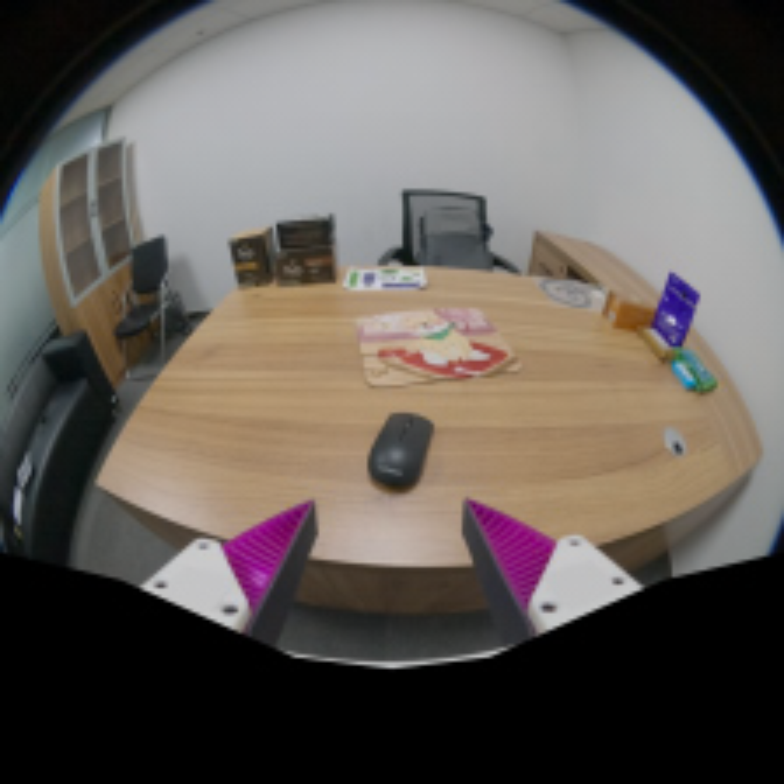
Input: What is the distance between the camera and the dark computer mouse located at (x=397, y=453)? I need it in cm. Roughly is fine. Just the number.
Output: 32
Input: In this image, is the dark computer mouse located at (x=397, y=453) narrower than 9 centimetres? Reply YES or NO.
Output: YES
